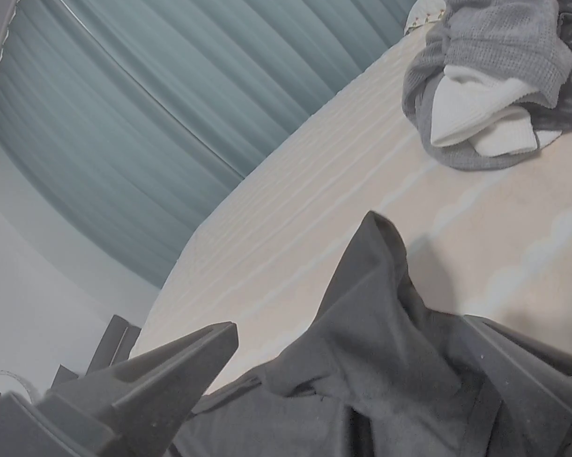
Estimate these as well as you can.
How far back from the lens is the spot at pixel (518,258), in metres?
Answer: 0.106 metres
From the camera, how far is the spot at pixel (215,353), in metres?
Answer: 0.085 metres
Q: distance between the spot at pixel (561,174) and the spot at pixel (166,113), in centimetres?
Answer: 174.8 centimetres
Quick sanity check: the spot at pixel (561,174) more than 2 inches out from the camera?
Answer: Yep
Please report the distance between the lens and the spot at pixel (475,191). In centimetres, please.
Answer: 15.8 centimetres
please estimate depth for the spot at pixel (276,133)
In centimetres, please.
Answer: 141.9 centimetres
